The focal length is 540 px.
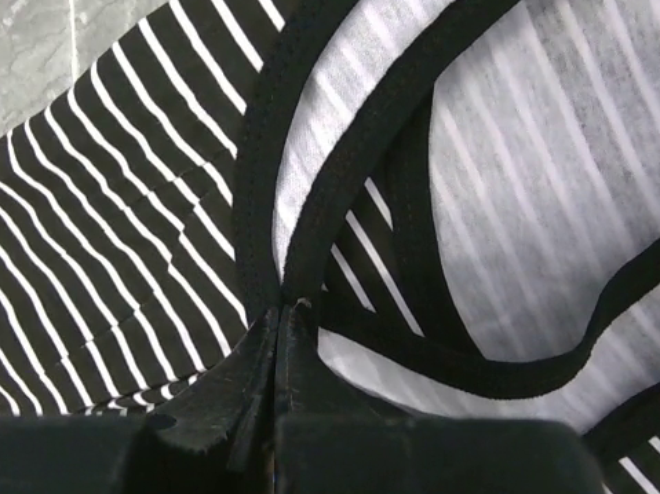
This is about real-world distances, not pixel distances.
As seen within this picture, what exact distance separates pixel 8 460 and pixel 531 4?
15.2cm

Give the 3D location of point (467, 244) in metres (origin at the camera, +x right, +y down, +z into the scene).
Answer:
(0.039, -0.001, 0.158)

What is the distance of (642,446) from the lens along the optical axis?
0.520ft

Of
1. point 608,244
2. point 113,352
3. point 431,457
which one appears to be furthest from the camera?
point 113,352

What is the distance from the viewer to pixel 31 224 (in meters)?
0.177

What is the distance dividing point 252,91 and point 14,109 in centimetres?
8.2

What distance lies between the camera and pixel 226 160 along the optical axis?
0.532ft

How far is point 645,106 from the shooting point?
144 mm

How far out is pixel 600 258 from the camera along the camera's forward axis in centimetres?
15.4

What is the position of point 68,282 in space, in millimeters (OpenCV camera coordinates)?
(-90, 12, 180)

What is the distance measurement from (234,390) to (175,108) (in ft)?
0.332

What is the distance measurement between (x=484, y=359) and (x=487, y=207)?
0.046 metres

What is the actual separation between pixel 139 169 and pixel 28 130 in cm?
4.1

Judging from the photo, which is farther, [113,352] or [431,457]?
[113,352]

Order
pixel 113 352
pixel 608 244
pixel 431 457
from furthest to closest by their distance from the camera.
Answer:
pixel 113 352
pixel 608 244
pixel 431 457

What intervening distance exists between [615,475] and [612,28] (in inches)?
4.94

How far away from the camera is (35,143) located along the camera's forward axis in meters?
0.169

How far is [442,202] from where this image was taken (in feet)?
0.514

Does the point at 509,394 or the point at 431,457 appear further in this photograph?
the point at 509,394

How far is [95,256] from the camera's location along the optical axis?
17.7 centimetres

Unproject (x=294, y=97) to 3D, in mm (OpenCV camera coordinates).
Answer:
(-10, -43, 154)

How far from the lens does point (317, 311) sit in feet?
0.534

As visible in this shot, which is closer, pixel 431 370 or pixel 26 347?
pixel 431 370
